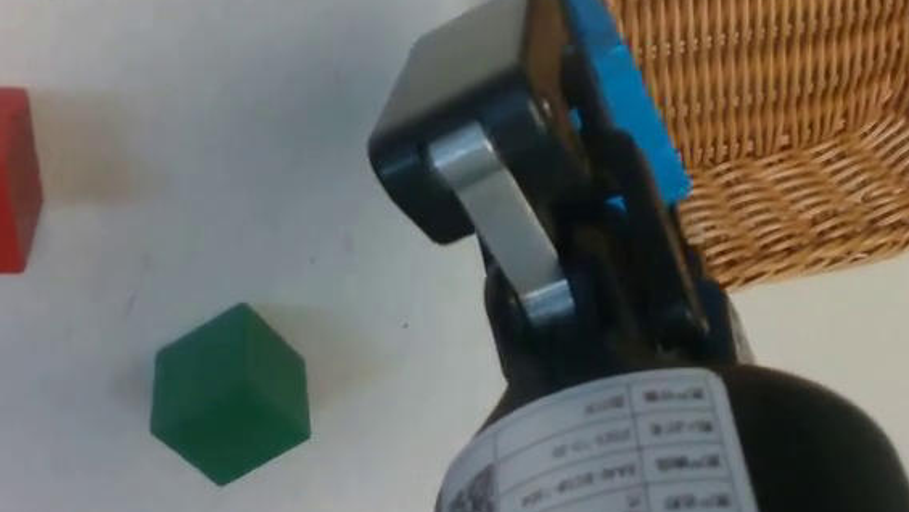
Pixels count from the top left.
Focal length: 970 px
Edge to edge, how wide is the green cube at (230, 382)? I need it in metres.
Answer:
0.075 m.
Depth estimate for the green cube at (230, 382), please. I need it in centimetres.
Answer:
41.3 cm.
